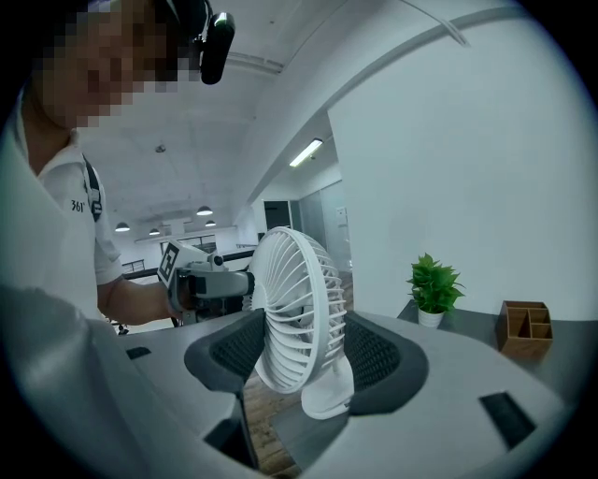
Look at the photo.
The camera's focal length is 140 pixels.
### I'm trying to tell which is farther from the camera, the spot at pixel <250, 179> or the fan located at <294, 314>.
the spot at pixel <250, 179>

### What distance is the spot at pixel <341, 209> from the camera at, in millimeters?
~3375 millimeters

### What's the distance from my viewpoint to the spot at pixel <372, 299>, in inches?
~33.7 inches

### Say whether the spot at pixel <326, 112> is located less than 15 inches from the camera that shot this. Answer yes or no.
no

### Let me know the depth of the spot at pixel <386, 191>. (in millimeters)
~686 millimeters

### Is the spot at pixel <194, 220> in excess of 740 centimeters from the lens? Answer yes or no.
no

